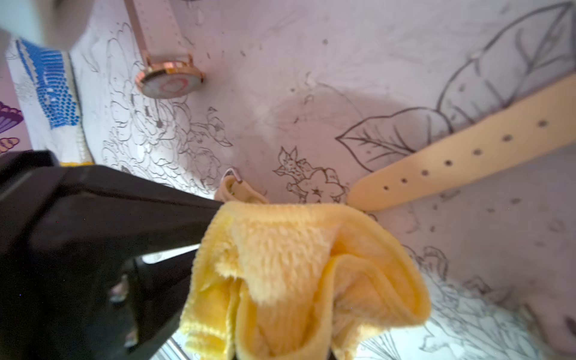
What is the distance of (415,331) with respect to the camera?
93 mm

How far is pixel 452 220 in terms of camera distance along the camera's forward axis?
2.93 inches

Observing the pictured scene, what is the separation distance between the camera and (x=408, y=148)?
0.248ft

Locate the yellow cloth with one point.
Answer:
(296, 265)

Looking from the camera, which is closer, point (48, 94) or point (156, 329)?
point (156, 329)

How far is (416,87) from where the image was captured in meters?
0.069

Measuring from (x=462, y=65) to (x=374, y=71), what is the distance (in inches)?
0.99

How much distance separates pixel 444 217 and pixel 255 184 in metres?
0.088

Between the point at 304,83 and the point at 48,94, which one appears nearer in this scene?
the point at 304,83

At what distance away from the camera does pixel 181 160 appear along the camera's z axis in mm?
148

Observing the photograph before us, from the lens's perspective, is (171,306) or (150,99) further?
(150,99)

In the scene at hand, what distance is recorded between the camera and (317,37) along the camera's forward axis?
0.081 m

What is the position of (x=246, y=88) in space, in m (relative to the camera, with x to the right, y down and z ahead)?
(-0.019, -0.042, 0.104)

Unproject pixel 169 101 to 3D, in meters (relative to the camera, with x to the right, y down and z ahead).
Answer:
(-0.076, -0.047, 0.137)

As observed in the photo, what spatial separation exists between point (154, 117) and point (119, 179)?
91 mm

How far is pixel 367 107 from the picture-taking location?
79 mm

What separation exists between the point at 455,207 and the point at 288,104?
76 millimetres

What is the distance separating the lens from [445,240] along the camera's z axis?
0.077m
